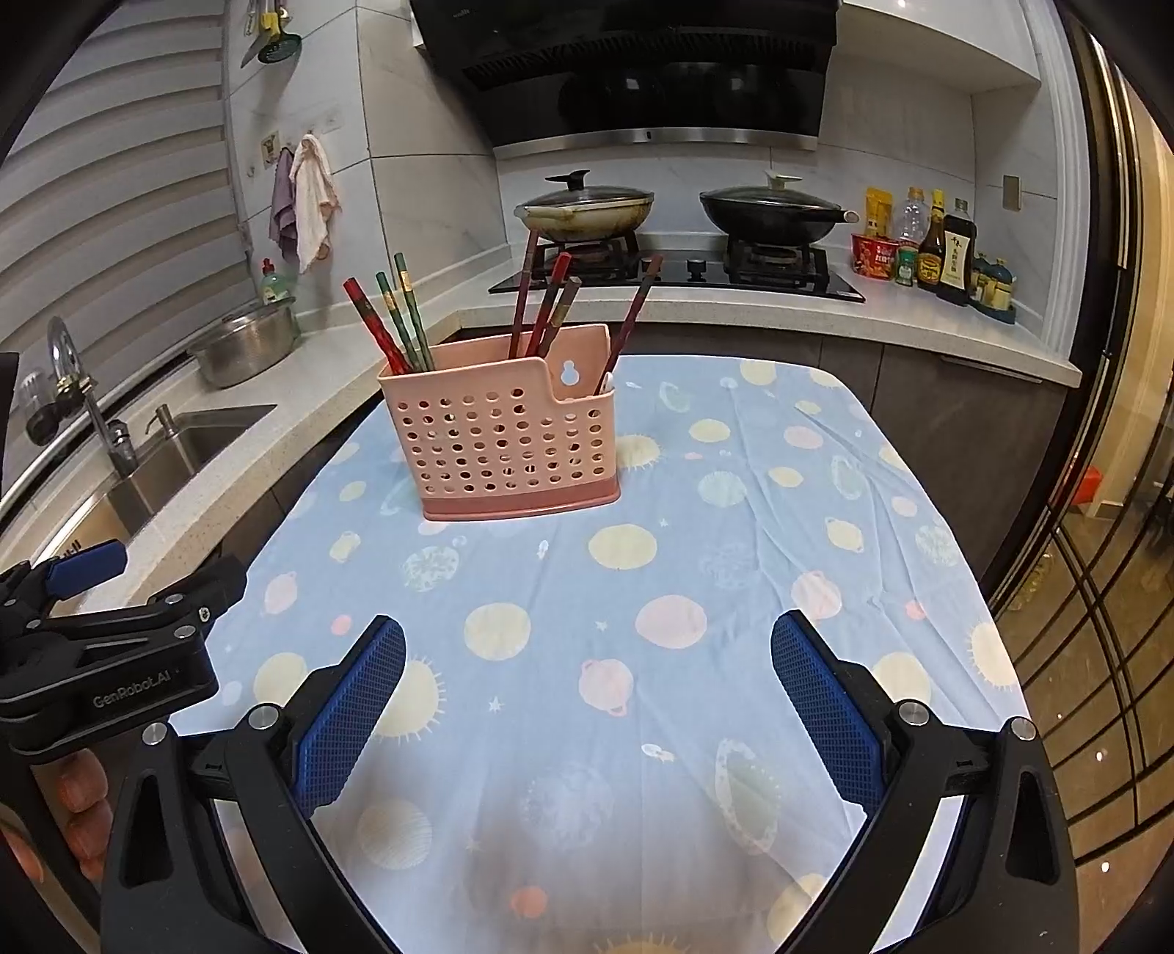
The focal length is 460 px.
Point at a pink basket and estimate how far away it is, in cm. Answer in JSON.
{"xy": [499, 435], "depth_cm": 35.6}
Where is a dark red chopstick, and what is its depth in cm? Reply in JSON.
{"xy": [556, 279], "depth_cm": 28.2}
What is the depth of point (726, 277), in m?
0.814
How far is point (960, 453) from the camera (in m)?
0.717
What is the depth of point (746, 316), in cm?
68.9
